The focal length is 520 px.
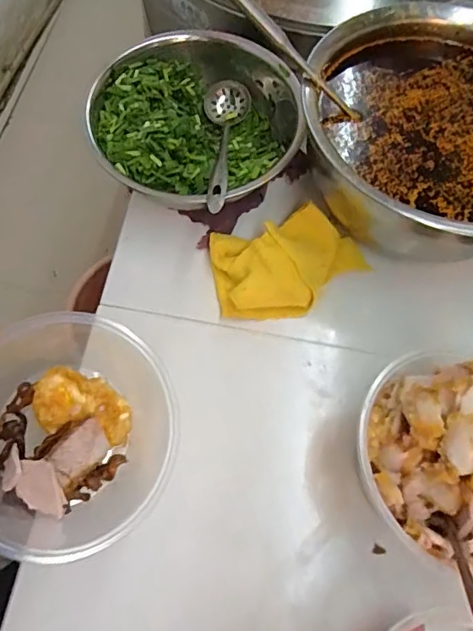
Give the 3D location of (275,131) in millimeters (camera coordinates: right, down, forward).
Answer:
(50, -237, 631)

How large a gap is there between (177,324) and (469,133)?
375mm

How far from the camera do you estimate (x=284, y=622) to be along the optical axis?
48.5 cm

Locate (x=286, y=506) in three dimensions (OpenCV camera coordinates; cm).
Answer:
(4.4, 16.7, 51.8)

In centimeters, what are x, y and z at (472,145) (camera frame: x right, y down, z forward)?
(24.7, -18.1, 53.5)

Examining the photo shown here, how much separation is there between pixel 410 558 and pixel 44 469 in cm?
32.2

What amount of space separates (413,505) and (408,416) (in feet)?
0.214

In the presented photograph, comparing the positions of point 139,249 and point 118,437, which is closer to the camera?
point 118,437

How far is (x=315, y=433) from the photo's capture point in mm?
549

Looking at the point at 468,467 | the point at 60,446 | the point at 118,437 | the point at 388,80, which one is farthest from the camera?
the point at 388,80

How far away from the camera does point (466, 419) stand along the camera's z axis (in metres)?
0.418

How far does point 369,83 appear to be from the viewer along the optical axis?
55.9cm

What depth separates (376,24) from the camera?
21.95 inches

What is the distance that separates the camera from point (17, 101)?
1.646m

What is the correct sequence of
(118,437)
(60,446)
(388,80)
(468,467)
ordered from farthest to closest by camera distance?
(388,80), (118,437), (60,446), (468,467)

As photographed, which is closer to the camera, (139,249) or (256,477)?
(256,477)

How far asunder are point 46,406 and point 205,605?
0.705 ft

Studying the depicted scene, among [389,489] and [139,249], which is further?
[139,249]

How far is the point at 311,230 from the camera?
1.912 ft

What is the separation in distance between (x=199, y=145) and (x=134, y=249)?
0.145 m

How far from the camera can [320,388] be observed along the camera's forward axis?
0.561 meters

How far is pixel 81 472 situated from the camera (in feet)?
1.488

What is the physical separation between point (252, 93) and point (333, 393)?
39.0cm
